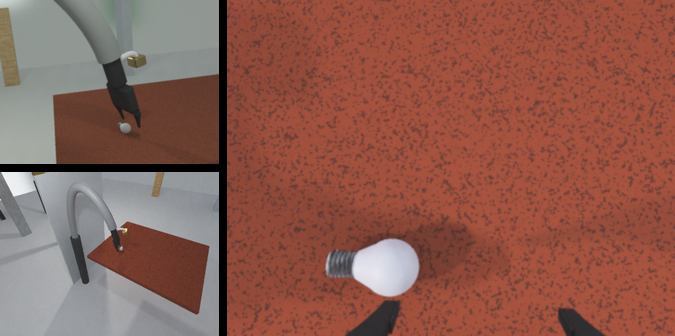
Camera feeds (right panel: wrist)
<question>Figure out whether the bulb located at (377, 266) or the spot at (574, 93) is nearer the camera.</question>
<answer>The bulb located at (377, 266).</answer>
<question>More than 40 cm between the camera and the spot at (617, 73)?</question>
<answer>No.</answer>
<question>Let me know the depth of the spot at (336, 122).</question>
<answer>Around 19.5 cm.</answer>
